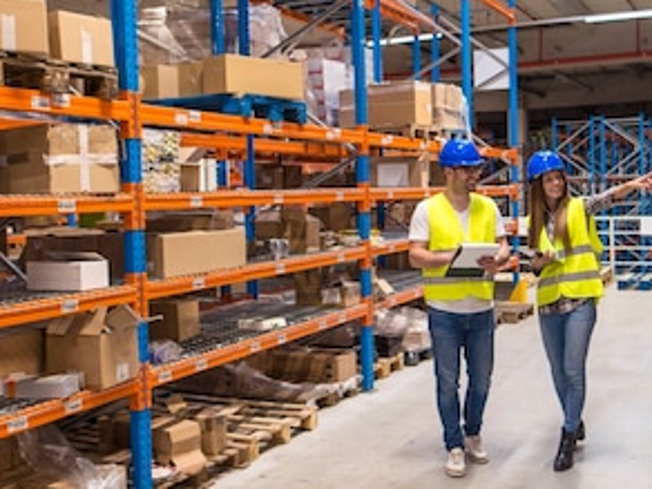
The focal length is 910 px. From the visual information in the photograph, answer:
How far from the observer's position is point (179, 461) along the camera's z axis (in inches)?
220

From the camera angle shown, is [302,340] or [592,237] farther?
[302,340]

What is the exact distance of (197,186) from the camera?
661 centimetres

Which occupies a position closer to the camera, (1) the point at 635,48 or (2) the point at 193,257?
(2) the point at 193,257

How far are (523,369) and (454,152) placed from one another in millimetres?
3868

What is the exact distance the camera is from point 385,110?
9.08m

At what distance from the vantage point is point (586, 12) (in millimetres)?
20063

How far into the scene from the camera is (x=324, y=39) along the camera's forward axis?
14.0 metres

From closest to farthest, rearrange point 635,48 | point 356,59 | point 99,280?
point 99,280, point 356,59, point 635,48

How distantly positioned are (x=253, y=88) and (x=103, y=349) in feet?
7.66

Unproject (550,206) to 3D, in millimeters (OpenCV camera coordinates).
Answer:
(1449, -245, 5785)

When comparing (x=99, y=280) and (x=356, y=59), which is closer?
(x=99, y=280)

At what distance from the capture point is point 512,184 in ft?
43.9

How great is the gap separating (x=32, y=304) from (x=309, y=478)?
2163 mm

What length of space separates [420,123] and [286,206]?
5.49 ft

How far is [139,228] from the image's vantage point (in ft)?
17.2

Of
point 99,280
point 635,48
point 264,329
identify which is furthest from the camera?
point 635,48

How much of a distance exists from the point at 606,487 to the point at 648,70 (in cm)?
2111

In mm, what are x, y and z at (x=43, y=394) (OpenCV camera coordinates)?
(-1470, 781, 4872)

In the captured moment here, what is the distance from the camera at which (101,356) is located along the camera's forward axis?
16.4 feet

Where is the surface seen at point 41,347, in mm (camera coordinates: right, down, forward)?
(-1575, 569, 5172)

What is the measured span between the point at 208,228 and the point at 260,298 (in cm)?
254

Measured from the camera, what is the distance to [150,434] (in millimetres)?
5464
